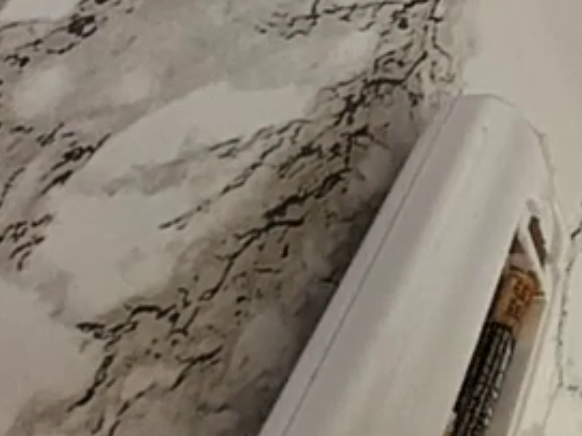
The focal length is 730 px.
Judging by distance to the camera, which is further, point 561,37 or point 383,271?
point 561,37

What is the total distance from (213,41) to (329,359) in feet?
0.18

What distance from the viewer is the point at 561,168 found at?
0.18 metres

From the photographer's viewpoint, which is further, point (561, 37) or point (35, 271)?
point (561, 37)

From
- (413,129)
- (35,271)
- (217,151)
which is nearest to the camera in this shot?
(35,271)

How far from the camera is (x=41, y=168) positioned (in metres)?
0.10

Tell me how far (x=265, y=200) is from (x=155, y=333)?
0.03 m

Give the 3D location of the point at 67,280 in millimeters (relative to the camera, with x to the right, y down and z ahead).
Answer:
(-31, 9, 99)

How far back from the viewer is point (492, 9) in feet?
0.56

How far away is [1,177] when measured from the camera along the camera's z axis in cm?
9.5

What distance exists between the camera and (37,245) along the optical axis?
0.319 ft

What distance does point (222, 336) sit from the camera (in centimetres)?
11.4

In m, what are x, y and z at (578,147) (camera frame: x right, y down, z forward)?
(0.079, -0.019, 0.189)

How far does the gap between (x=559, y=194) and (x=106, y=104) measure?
0.404ft

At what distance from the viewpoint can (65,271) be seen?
99 millimetres

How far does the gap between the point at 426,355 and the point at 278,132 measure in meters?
0.04

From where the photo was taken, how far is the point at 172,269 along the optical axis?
0.361ft

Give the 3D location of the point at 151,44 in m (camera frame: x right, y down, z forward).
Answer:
(-0.023, -0.027, 0.111)

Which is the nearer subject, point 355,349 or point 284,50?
point 355,349

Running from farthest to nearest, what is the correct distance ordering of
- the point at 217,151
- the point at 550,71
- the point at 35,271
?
the point at 550,71 > the point at 217,151 > the point at 35,271

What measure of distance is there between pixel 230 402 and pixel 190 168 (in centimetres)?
3.7

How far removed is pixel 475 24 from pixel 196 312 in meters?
0.10

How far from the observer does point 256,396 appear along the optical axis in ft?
0.38
